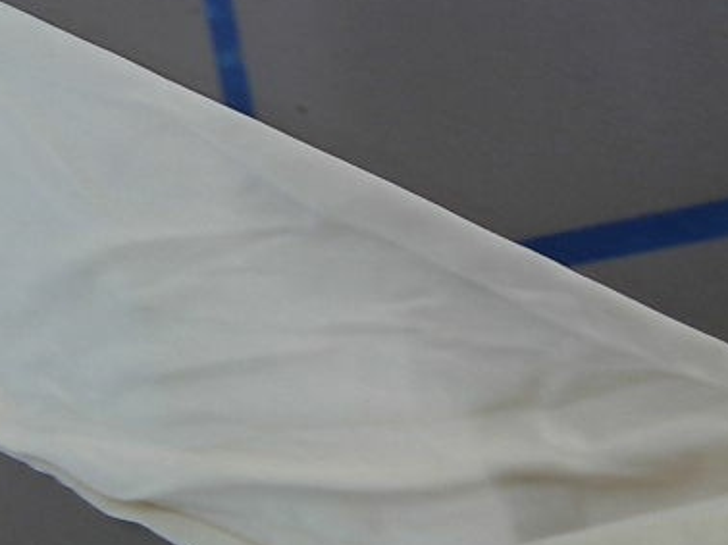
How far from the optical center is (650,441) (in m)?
0.242

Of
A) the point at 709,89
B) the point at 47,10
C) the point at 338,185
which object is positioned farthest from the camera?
the point at 47,10

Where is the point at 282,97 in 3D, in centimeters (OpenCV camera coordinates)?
(-2.5, -5.4, 27.5)

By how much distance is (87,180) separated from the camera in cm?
30.0

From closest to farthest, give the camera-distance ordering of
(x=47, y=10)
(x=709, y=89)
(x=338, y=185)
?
1. (x=709, y=89)
2. (x=338, y=185)
3. (x=47, y=10)

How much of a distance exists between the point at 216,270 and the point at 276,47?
0.073m

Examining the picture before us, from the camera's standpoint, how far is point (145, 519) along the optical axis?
0.299 metres

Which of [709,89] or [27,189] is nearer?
[709,89]

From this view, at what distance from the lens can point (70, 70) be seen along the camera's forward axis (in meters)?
0.300

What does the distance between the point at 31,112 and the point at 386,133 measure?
12.9 cm

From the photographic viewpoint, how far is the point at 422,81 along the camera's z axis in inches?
10.25

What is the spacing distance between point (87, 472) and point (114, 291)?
0.205ft

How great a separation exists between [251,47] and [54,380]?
13.2 cm

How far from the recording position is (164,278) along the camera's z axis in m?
0.293

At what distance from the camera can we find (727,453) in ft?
0.773

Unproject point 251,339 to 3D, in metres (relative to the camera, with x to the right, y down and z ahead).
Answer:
(-0.036, 0.021, 0.283)

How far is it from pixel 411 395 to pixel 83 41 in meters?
0.160

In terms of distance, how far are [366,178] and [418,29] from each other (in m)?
0.046

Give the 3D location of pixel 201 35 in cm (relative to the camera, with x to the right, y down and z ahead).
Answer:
(-5.2, -7.6, 28.3)

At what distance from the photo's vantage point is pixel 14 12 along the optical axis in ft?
1.004

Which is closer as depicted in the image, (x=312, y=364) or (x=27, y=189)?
(x=312, y=364)

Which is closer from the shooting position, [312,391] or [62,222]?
[312,391]

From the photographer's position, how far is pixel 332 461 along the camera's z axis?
0.274 metres
